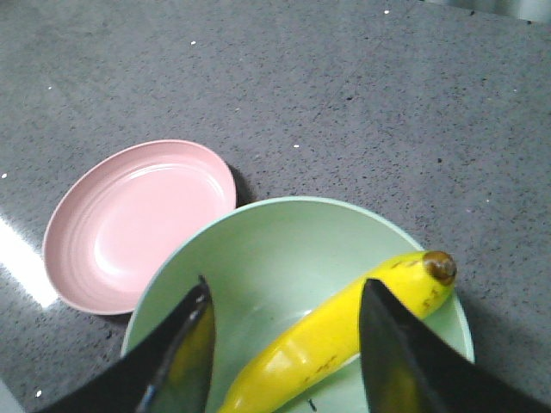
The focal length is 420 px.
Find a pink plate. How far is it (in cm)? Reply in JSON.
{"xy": [140, 202], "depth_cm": 44.4}
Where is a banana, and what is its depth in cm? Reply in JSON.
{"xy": [318, 344], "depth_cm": 26.3}
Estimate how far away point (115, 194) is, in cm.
45.9
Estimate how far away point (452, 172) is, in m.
0.387
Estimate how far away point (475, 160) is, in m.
0.389
